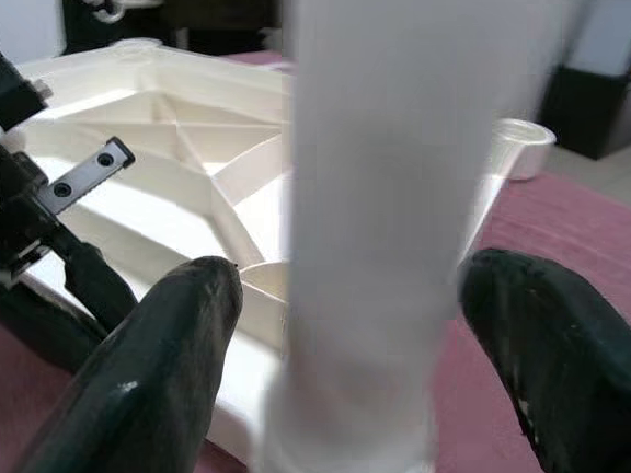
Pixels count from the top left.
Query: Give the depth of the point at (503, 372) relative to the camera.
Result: 8.6 centimetres.
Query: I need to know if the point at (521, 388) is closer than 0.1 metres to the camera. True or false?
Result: True.
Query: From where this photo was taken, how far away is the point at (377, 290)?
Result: 8.7 centimetres.
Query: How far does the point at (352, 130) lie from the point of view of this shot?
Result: 7.1 centimetres.
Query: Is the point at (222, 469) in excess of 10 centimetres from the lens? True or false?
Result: True.
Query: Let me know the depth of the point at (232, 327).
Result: 9.6 centimetres.
